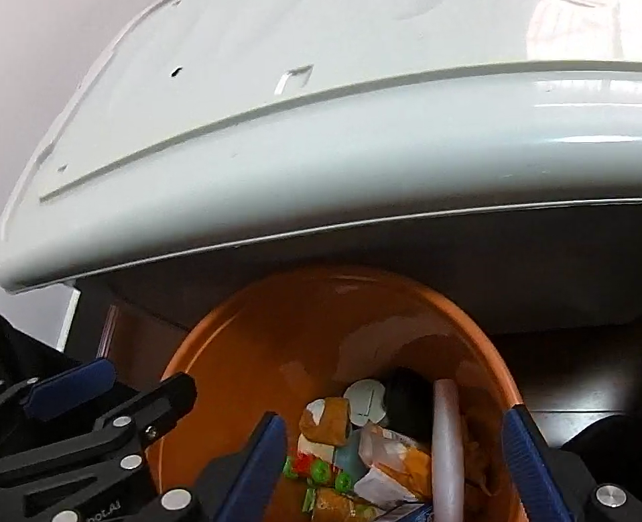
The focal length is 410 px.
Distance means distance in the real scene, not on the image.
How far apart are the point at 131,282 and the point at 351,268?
0.630ft

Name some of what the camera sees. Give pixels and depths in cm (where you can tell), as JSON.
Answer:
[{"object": "white foam tube", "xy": [449, 453]}, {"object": "bin", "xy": [230, 340], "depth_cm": 27.0}]

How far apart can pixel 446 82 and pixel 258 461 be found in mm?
172

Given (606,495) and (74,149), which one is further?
(74,149)

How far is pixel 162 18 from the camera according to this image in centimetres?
42.7

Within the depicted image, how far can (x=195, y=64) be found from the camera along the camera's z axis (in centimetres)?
29.1

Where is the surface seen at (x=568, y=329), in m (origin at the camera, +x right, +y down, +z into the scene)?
(0.282, 0.074, 0.407)

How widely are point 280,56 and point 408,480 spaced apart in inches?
12.92

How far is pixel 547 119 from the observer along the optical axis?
141 mm

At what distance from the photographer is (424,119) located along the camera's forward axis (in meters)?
0.16

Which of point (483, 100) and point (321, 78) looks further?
point (321, 78)

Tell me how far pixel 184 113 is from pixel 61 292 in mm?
553

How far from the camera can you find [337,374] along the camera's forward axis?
388 mm

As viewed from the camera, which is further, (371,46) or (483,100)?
(371,46)

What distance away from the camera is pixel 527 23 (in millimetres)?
181

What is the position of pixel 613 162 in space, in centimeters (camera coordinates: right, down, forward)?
(10.7, -4.1, 12.4)

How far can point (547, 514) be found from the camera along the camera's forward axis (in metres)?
0.06

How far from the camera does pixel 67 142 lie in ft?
1.08
